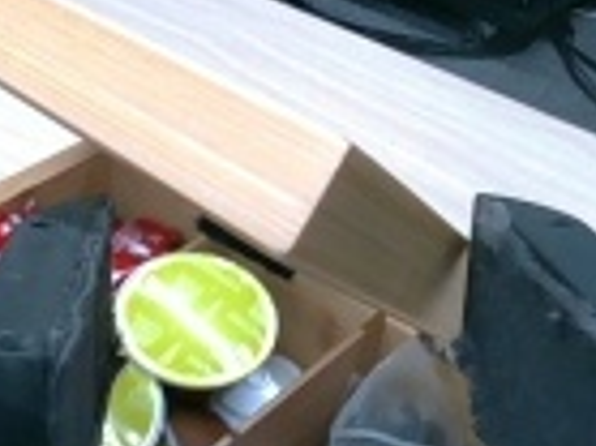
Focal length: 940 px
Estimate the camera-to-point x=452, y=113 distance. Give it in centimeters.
55.1

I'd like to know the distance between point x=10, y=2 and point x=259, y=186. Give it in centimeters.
4.5

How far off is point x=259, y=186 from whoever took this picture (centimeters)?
8.1

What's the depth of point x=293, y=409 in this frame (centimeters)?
28.2

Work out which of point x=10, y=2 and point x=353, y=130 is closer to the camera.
point x=10, y=2

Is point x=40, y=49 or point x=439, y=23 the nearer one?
point x=40, y=49

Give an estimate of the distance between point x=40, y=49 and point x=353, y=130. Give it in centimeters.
43.9

